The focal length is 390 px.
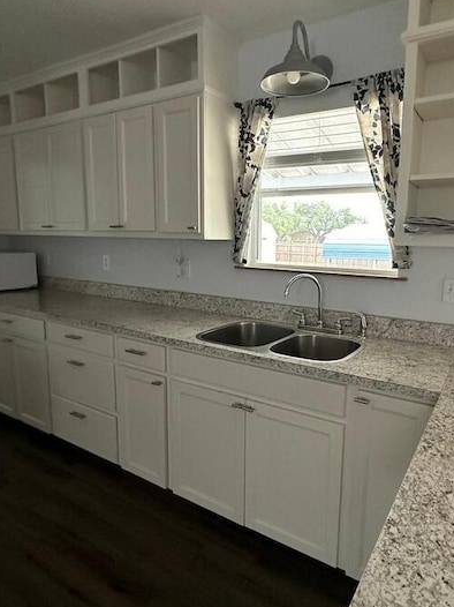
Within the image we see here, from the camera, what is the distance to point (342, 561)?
1.61 metres

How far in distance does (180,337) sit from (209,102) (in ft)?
4.16

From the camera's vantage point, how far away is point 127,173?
2495 millimetres

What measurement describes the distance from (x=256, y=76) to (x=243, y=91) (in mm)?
110

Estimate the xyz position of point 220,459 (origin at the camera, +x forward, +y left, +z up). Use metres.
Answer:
(1.91, 0.02, -0.74)

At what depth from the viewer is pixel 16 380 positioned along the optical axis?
297 cm

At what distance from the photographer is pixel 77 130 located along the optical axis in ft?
8.92

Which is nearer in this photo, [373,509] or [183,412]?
[373,509]

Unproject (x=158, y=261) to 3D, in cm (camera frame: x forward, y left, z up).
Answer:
(287, 46, 30)

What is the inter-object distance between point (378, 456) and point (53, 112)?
3.02 metres

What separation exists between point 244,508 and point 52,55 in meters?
2.93

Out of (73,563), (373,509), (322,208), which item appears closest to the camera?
(373,509)

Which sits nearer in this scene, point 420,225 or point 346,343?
point 420,225

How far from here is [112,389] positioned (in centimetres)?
234

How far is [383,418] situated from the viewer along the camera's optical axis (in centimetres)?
141

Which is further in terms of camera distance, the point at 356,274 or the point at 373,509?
the point at 356,274

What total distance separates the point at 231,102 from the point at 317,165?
64 centimetres

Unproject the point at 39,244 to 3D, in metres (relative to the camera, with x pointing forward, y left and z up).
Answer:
(3.75, 1.64, 0.54)

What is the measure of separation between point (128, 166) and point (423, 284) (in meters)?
1.84

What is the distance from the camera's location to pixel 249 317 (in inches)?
93.4

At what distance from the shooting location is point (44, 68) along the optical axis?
287 cm

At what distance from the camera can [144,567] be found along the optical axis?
1.77m

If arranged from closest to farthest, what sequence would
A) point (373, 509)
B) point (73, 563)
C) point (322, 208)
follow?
point (373, 509) < point (73, 563) < point (322, 208)
